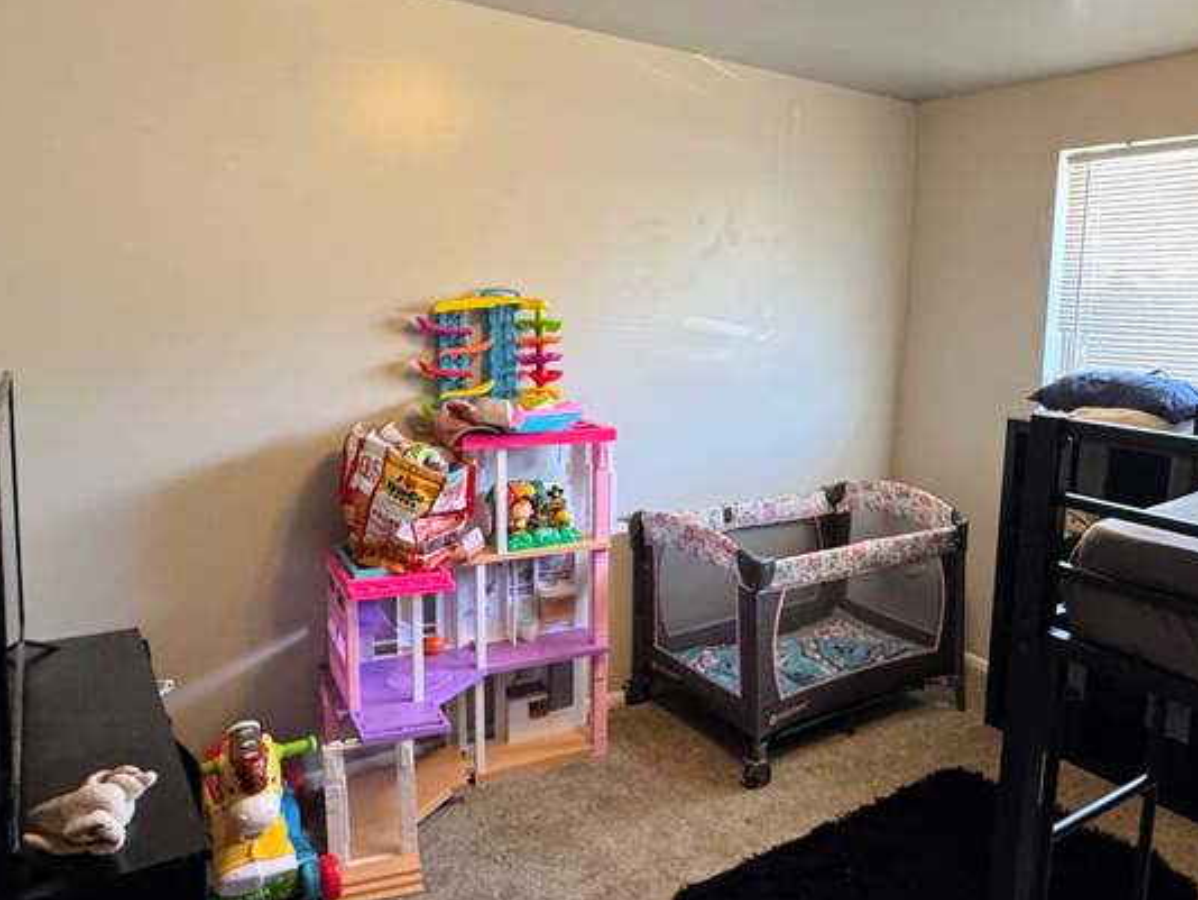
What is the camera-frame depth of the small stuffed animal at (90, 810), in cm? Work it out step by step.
Opposite edges: (28, 845), (156, 772)
True span across the view ≈ 19.7 cm
Span in pixels = sqrt((156 - 28)^2 + (845 - 772)^2) = 147 px
Focal length ≈ 900 px
Depth = focal length * true span / span in pixels = 900 * 19.7 / 147 = 120.6 cm
